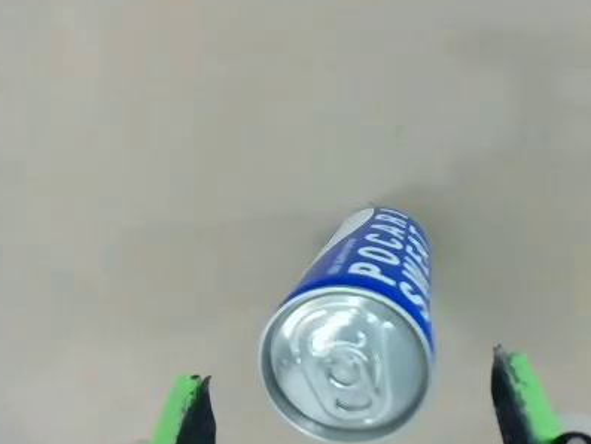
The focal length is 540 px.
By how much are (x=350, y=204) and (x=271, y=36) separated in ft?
0.320

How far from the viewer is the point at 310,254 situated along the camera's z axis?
284mm

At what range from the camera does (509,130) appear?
24.7 cm

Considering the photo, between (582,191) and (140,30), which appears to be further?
(140,30)

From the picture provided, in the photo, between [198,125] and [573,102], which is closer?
[573,102]

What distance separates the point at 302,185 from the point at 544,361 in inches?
6.53

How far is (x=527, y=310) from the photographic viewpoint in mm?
263

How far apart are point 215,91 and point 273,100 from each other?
1.30 inches

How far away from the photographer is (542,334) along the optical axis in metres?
0.263

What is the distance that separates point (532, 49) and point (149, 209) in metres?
0.226

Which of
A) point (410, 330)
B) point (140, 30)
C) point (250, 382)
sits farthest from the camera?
point (250, 382)

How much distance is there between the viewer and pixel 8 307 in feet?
1.134

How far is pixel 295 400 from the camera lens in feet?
0.506

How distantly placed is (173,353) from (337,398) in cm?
19.1

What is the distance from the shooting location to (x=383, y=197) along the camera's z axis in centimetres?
26.9

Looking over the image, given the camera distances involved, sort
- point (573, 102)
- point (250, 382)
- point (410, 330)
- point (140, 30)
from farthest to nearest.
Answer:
point (250, 382), point (140, 30), point (573, 102), point (410, 330)

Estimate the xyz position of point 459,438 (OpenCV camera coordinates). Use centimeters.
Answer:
(9.5, 12.9, 28.7)

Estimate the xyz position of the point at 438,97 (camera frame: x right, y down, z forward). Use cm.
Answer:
(7.0, -6.2, 25.2)

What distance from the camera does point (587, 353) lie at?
0.259 m

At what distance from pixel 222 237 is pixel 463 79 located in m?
0.154

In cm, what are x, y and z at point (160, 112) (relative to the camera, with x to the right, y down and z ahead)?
(-7.7, -6.1, 28.8)

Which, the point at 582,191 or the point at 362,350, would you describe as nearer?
the point at 362,350

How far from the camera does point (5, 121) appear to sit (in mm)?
315
